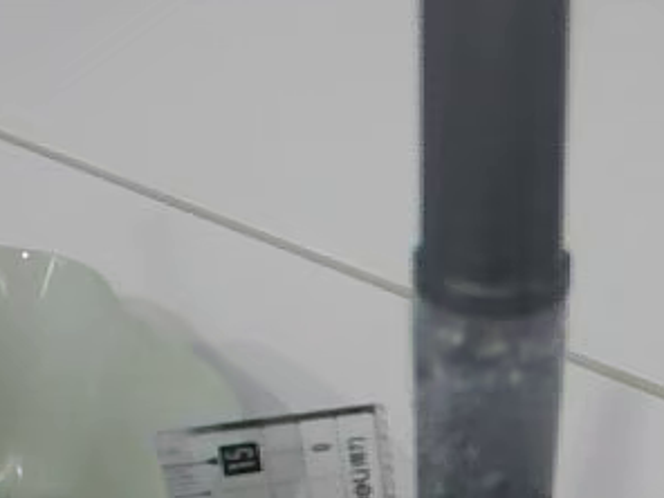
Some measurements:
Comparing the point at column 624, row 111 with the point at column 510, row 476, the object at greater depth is the point at column 624, row 111.
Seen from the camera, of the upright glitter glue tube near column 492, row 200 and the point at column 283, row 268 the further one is the point at column 283, row 268.
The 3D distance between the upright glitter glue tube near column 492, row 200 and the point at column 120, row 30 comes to 46 centimeters.
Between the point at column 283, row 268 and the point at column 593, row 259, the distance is 11 centimeters.
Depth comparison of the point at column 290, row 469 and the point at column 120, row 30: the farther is the point at column 120, row 30.
